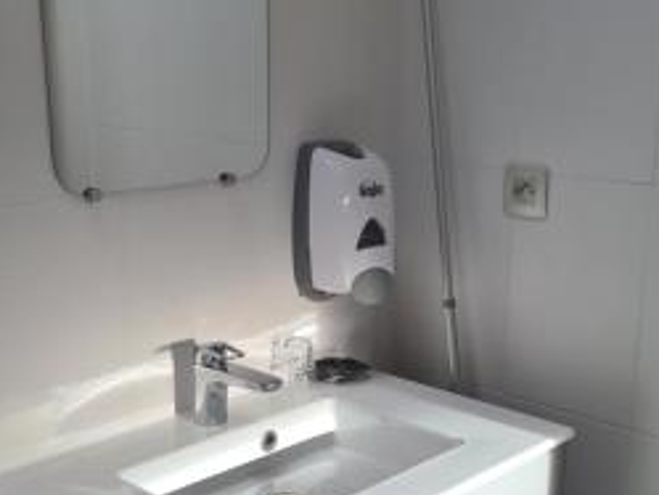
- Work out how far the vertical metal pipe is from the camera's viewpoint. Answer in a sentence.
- It's 8.0 ft away.
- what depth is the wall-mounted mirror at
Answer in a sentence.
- It's about 6.9 ft away.
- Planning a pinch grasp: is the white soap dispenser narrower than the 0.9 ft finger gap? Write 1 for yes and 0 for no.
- 1
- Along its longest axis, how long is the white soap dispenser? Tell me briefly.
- Around 0.8 ft, longest side.
